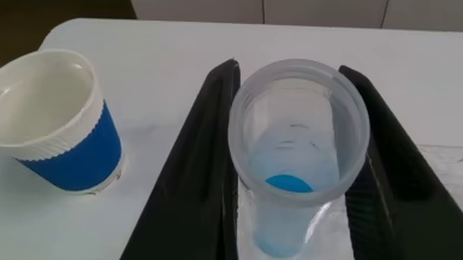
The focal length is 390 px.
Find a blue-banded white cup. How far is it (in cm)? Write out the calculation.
Location: (51, 123)
Endpoints: (26, 168), (91, 66)
Size in pixels = √((91 − 26)² + (168 − 66)²) = 121 px
Physical size ≈ 7.5 cm
Distance from the camera = focal length × physical size ÷ size in pixels = 390 × 7.5 ÷ 121 = 24.2 cm
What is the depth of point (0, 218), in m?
0.289
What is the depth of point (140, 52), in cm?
38.6
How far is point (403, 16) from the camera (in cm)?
120.7
